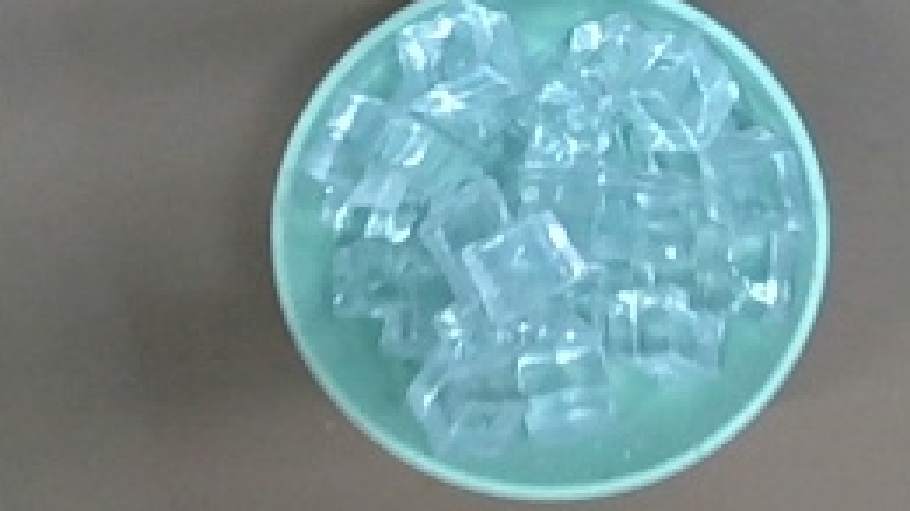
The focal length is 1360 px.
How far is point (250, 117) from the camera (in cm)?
37.6
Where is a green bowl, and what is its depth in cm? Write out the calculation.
Position in the image: (680, 425)
Edges: (271, 234), (827, 234)
Apparent size = 827 - 271 = 556 px
Real size: about 13.5 cm
Depth = focal length * real size / apparent size = 1360 * 13.5 / 556 = 33.0 cm
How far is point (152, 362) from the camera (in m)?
0.392
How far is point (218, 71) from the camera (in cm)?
37.3
